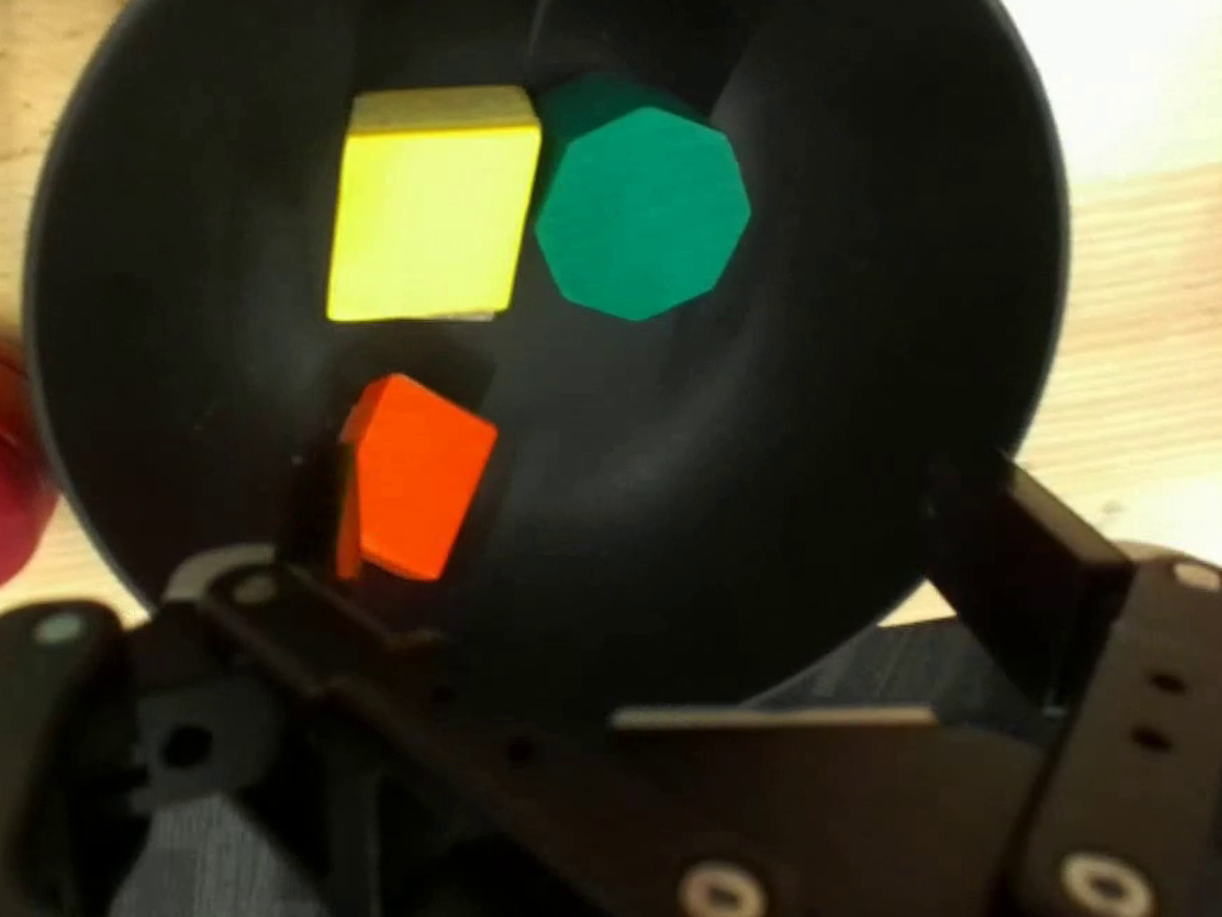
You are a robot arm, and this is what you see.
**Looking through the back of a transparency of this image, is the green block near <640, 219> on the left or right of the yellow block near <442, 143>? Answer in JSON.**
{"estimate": "left"}

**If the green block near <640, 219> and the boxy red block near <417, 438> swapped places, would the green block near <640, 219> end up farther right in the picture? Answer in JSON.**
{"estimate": "no"}

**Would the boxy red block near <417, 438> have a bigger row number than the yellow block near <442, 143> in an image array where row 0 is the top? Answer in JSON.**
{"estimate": "yes"}

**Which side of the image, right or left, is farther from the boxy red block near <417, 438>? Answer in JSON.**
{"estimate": "right"}

